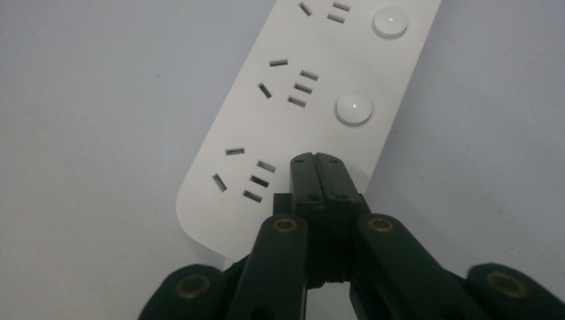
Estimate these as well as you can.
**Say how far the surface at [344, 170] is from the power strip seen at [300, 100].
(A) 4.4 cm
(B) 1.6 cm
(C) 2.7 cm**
A

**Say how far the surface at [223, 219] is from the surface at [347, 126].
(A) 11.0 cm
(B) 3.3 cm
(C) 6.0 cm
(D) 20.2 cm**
C

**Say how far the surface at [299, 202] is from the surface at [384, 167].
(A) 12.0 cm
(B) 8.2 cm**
B

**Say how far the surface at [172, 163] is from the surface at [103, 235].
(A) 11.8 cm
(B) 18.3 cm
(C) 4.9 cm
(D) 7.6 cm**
C

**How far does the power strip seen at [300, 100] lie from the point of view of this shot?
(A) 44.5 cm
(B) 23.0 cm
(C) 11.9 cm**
C

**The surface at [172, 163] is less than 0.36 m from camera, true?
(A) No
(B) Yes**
B

